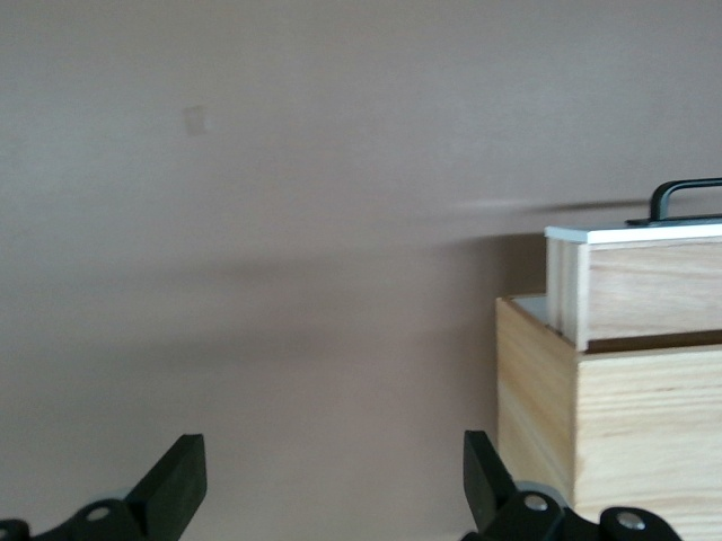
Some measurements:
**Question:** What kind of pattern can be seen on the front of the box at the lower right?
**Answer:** Pale wood grain

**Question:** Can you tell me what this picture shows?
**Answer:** Two black gripper fingers reach up from the bottom edge in front of a plain greyish wall, with a light wooden box on the right and a smaller wooden piece with a handle resting at its top.

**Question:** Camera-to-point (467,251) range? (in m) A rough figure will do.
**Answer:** 0.51

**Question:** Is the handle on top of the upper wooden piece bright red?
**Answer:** No, the handle on top is black.

